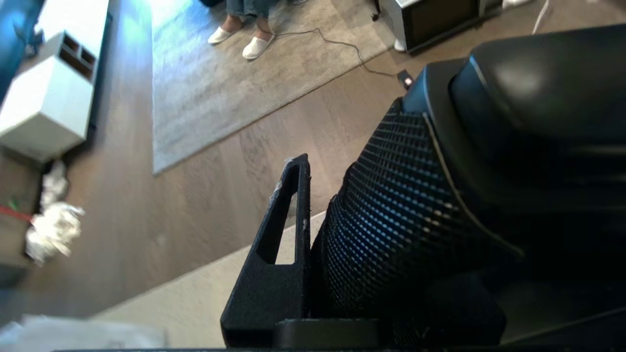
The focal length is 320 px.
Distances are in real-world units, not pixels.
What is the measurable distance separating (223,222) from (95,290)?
2.681 ft

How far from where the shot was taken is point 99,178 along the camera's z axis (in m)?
2.132

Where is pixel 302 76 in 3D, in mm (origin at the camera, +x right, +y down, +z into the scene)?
(-62, -614, 1875)

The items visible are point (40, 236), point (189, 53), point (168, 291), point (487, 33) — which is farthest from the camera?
point (189, 53)

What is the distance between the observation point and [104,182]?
208.7 centimetres

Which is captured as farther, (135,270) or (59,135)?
(59,135)

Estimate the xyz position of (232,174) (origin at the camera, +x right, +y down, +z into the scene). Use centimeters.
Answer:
(-43.6, -2.8, 170.7)

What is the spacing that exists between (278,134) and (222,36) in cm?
107.4

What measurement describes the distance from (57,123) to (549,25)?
286.9 cm

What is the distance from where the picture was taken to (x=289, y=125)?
1727mm

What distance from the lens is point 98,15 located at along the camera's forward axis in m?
3.060

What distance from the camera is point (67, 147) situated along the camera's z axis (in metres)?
2.248

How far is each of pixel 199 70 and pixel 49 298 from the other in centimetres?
169.0

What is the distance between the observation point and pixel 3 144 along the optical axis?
2.069m

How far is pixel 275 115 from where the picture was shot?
1.807m

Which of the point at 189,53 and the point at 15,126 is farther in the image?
the point at 189,53

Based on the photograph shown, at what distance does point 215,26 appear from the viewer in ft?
8.155

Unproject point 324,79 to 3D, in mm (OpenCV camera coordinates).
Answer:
(63, -566, 1796)

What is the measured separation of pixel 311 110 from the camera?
68.03 inches

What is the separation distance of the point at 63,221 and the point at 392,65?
7.269ft

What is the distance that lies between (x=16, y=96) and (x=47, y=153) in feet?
1.388

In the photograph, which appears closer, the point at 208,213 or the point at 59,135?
the point at 208,213

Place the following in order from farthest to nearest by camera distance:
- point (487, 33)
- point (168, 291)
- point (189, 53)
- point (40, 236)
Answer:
point (189, 53)
point (40, 236)
point (487, 33)
point (168, 291)
